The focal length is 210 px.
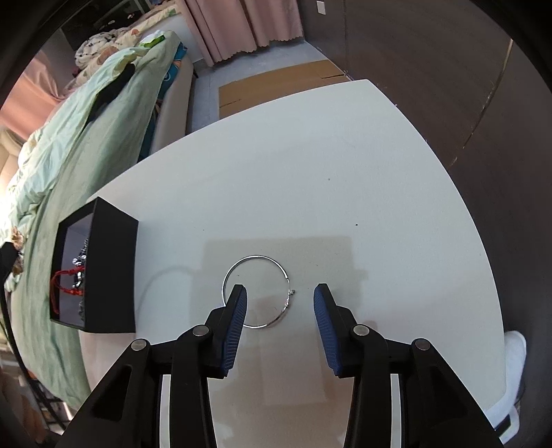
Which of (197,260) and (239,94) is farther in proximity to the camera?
(239,94)

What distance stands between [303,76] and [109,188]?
106.4cm

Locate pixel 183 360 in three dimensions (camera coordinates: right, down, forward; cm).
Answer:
(-3.3, 4.3, 5.9)

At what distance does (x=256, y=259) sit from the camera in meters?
0.151

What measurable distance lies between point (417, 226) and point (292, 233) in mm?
92

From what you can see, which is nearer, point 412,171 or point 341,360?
point 341,360

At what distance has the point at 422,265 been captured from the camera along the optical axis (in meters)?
0.121

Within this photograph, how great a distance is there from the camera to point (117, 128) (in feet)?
1.111

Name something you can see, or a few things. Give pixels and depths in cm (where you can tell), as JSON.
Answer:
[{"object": "thin silver bangle", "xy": [257, 291]}, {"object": "table", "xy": [311, 165], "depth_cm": 16.4}]

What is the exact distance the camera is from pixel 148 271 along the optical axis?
168 mm

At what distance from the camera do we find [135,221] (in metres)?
0.186

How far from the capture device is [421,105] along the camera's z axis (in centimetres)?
44.1

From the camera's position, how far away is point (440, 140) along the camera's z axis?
0.431 m

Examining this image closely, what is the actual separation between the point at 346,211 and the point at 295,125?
101mm

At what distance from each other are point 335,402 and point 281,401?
37 mm

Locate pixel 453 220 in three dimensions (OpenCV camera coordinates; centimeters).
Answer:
(13.4, -1.3, 12.2)

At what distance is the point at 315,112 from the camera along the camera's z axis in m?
0.183

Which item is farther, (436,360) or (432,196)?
(432,196)
